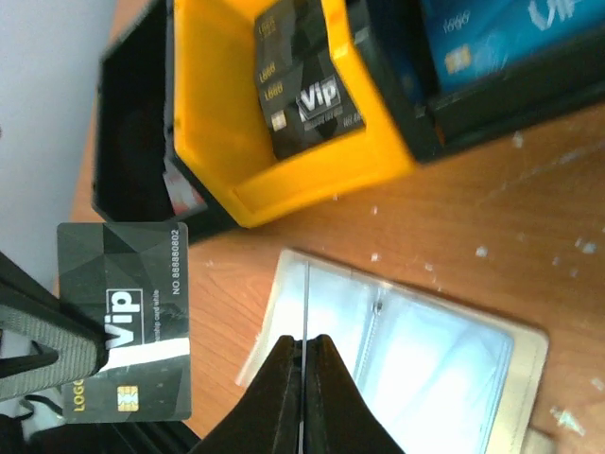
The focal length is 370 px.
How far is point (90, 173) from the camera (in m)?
0.502
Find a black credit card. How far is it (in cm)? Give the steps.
Position in the image: (123, 270)
Edge pixels: (122, 224), (127, 421)
Size in the image = √((127 - 122)² + (421 - 224)²) = 197 px
Real size ≈ 8.5 cm
Distance from the camera = focal length × real size / size in the image = 370 × 8.5 / 197 = 16.0 cm
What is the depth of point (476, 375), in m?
0.169
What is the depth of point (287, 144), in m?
0.251
